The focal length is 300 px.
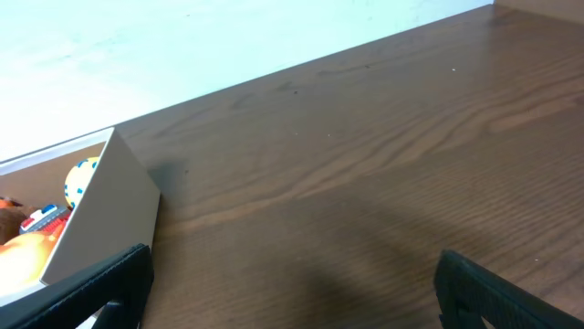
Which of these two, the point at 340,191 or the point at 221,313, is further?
the point at 340,191

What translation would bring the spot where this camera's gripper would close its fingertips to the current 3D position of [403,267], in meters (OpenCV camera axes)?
(0.090, 0.047, 0.136)

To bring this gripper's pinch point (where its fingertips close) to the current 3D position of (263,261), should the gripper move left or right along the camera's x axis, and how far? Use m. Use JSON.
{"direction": "left", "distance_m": 0.023}

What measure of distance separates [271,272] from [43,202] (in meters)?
0.28

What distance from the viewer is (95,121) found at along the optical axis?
564 millimetres

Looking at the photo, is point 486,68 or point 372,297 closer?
point 372,297

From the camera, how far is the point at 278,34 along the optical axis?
541mm

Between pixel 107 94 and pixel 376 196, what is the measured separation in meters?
0.51

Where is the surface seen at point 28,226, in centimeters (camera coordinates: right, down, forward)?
(-24.1, 5.8, 27.1)

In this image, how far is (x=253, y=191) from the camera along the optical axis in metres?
0.34

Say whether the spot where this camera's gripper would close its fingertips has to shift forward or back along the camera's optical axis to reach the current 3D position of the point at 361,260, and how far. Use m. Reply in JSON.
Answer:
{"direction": "forward", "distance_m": 0.149}

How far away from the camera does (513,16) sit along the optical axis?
0.52m

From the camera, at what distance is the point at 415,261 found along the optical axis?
0.23 m

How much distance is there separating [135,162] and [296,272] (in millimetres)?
224

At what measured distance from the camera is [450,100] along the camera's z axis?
1.245 ft

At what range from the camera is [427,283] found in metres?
0.22

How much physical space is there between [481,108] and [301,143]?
221 millimetres

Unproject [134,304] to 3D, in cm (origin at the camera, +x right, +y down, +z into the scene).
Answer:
(-4.6, 4.2, 8.8)

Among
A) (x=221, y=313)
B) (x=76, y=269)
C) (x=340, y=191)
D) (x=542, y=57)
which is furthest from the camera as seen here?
(x=542, y=57)

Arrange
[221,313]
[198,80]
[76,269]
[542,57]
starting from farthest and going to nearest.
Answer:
[198,80] > [542,57] > [221,313] > [76,269]

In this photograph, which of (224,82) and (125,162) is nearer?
(125,162)

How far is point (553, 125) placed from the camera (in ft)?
1.00

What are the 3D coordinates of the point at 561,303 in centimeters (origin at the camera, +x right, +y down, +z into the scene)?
(17.4, 9.0, 18.9)

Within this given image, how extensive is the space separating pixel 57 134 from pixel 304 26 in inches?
20.24

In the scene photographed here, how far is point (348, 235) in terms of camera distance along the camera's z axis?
0.27m

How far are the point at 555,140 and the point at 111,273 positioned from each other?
37.8 cm

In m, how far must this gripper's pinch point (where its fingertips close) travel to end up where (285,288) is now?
0.16
